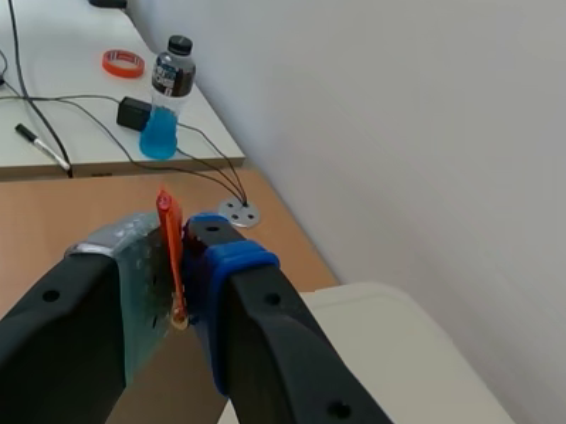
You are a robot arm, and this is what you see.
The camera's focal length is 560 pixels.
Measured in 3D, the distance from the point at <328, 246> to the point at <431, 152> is 10 inches.
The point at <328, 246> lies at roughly 37 inches from the camera.
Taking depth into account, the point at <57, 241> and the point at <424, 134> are 21 inches apart.
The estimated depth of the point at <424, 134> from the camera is 30 inches.
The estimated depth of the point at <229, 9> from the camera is 44 inches.
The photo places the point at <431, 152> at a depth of 29 inches.
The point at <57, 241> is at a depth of 31 inches.
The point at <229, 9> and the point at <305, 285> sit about 24 inches from each other.
